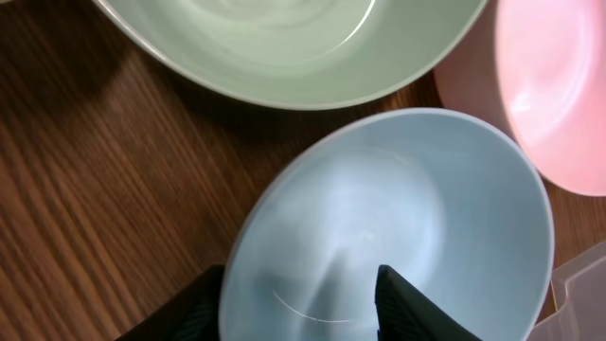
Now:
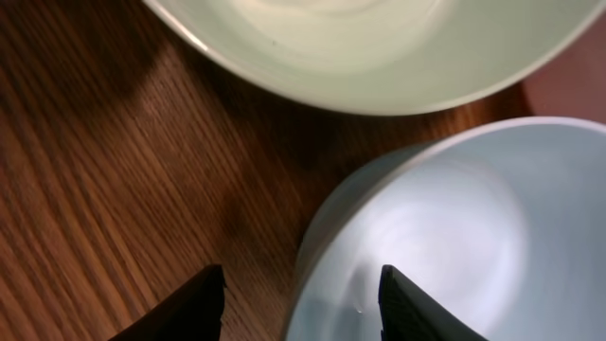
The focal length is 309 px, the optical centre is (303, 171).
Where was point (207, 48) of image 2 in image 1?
[165, 58]
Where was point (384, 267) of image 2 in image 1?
on the gripper
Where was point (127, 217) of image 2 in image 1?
[95, 203]
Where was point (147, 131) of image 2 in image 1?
[113, 126]
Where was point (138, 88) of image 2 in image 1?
[105, 88]
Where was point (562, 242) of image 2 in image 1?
[465, 215]
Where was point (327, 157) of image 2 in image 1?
[275, 149]
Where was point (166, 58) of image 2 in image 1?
[130, 62]
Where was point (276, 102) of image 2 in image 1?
[230, 101]
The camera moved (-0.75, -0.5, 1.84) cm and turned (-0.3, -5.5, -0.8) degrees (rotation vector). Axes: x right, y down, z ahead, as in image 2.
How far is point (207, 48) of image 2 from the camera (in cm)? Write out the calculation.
In image 1: (165, 58)
Lens distortion: small
Without the rotation = (165, 58) rotated by (0.3, 5.5, 0.8) degrees = (201, 59)
Parallax in y = 59 − 48 = 11 px
Pixels from centre = 59 − 171 = -112 px
Depth = (focal length × move down − pixels from centre × move ahead) ÷ parallax = (309 × (-0.5) − (-112) × 1.84) ÷ 11 = (-154.5 − (-206.08)) ÷ 11 = 51.58 ÷ 11 = 4.7 cm
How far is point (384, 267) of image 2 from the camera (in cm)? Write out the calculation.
In image 1: it moves with the camera, so can't triangulate
Depth by eye ≈ 9.4 cm
